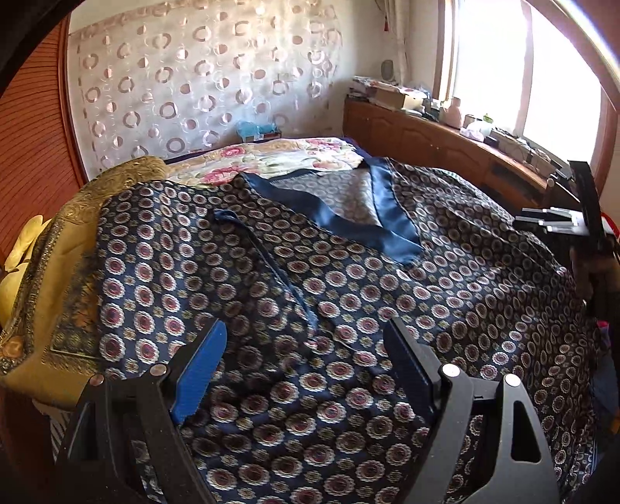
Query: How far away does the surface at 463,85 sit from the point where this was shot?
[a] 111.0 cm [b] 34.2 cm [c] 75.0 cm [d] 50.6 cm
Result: a
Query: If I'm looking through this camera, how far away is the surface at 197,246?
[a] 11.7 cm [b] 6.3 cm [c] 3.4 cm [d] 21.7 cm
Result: d
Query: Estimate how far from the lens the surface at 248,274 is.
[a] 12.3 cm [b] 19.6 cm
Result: b
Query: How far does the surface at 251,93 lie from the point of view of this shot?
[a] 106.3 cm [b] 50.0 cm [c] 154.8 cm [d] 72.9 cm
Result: c
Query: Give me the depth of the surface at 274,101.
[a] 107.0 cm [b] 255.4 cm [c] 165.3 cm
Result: c
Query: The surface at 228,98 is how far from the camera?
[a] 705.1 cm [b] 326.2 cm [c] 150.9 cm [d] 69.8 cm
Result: c
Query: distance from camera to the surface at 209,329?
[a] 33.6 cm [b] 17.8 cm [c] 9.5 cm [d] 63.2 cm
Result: c
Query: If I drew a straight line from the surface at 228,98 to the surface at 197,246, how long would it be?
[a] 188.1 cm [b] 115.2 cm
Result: a
